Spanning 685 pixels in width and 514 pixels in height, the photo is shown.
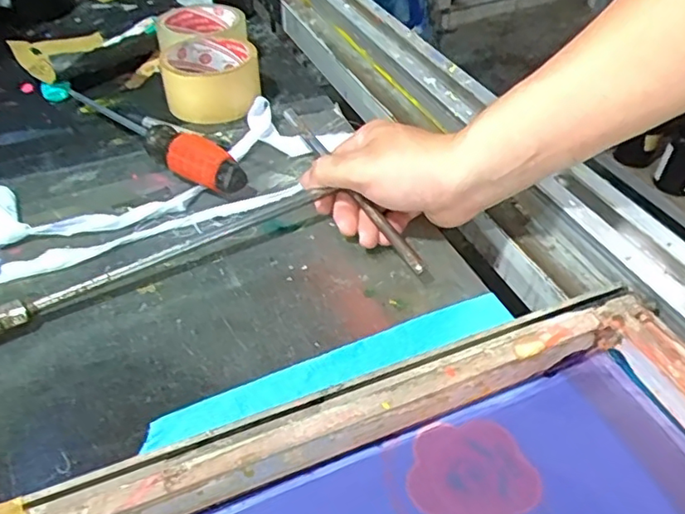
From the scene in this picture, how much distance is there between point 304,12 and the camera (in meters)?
0.77

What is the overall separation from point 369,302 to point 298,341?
0.185 ft

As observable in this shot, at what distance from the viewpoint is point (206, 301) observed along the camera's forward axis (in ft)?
1.29

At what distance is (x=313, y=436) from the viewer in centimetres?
29.4

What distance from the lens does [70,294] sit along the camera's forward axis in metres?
0.38

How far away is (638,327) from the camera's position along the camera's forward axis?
1.132 ft

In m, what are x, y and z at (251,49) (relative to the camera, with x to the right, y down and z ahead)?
(-0.085, -0.194, 0.565)

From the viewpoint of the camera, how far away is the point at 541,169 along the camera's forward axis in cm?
39.2

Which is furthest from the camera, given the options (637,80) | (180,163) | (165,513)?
(180,163)

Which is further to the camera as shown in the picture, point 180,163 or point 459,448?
point 180,163

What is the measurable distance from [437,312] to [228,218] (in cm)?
17.5

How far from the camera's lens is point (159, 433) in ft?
1.06

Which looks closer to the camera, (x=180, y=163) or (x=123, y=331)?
(x=123, y=331)

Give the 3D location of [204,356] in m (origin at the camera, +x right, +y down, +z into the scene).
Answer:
(-0.082, 0.060, 0.361)

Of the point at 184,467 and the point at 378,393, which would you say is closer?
the point at 184,467

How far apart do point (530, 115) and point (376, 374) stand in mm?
188

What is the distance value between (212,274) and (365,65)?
1.105 ft

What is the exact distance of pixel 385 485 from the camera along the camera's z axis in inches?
11.75

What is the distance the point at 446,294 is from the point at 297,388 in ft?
0.40

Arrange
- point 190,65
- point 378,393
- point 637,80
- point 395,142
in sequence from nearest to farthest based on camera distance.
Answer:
point 378,393
point 637,80
point 395,142
point 190,65

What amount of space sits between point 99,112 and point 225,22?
0.605 ft

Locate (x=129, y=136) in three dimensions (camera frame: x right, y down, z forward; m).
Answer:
(-0.190, -0.108, 0.539)

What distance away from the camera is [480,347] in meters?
0.34
